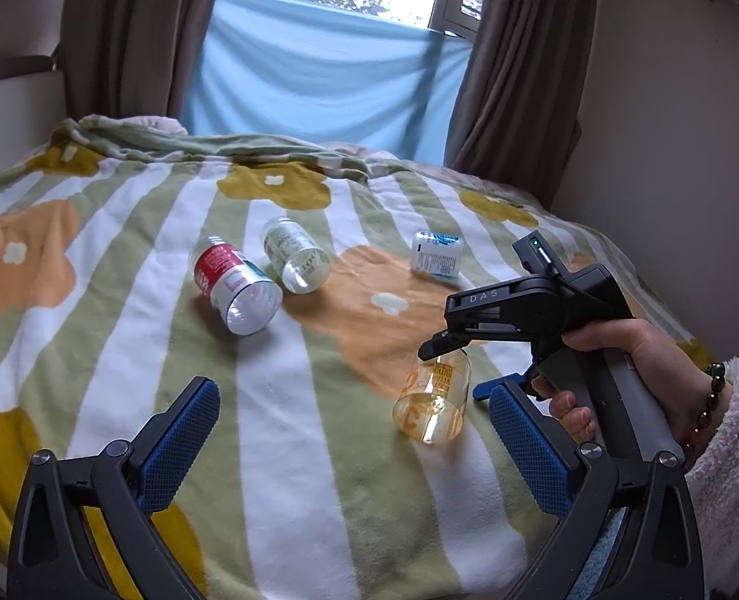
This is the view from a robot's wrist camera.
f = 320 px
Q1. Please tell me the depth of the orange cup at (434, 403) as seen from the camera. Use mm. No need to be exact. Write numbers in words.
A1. Two hundred forty millimetres.

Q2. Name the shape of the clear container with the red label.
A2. cylindrical

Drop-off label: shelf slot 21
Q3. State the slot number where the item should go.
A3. slot 21

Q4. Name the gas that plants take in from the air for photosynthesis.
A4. carbon dioxide

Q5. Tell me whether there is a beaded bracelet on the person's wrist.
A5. yes, there is

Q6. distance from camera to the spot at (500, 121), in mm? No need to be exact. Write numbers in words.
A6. One thousand one hundred six millimetres.

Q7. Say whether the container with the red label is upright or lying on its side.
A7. lying on its side

